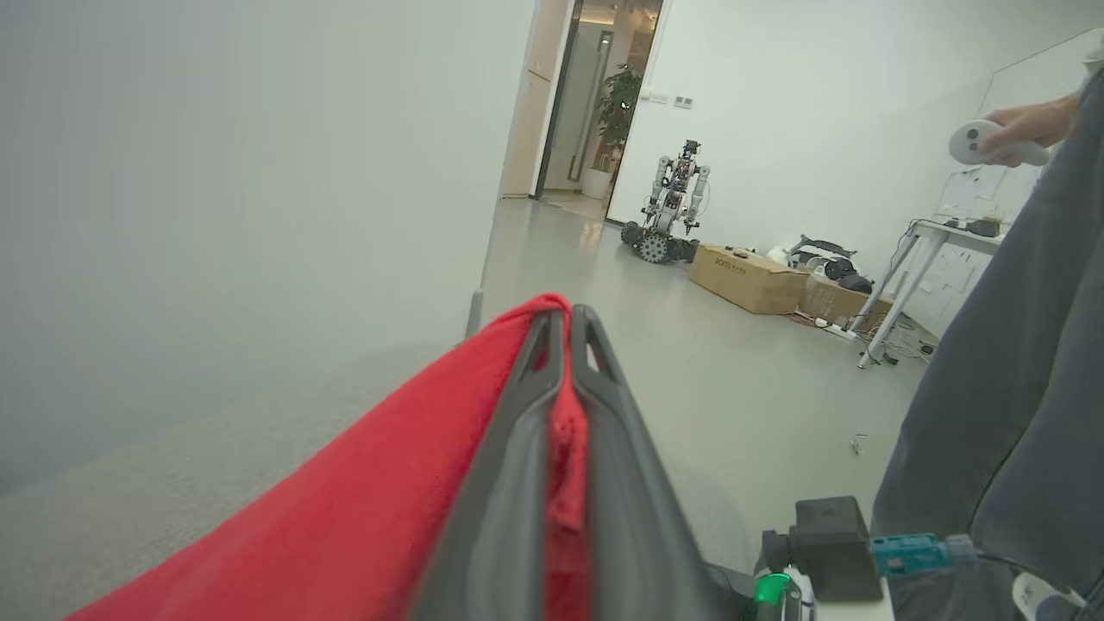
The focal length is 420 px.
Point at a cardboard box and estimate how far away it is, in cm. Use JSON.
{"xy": [753, 281], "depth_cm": 237.7}
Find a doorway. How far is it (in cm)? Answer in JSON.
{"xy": [611, 28], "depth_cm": 412.6}
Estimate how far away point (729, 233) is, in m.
3.373
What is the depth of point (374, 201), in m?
0.782
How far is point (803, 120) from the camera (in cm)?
303.3
